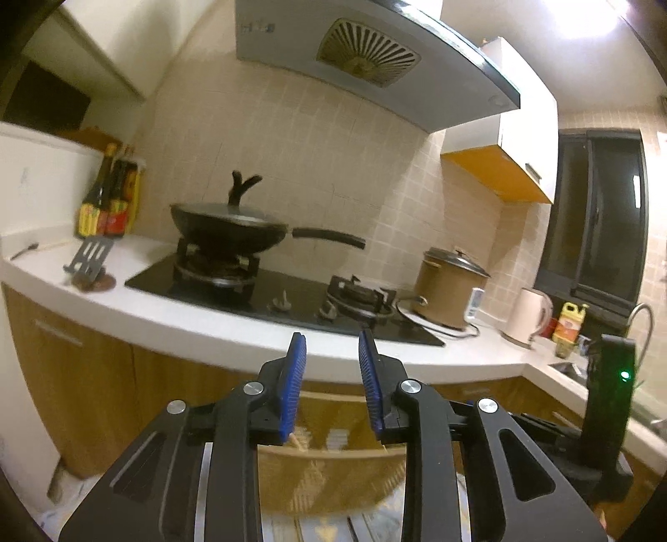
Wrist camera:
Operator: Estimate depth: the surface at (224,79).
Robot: Approximately 0.683 m.
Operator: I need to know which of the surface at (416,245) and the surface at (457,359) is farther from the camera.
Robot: The surface at (416,245).
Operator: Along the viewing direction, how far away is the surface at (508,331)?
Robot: Approximately 0.910 m.
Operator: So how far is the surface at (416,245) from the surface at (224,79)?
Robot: Approximately 1.056 m.
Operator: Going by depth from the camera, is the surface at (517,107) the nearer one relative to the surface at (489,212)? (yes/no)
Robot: Yes.
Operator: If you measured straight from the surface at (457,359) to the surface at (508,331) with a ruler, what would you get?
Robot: Approximately 0.616 m.
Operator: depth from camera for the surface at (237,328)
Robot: Approximately 0.377 m.
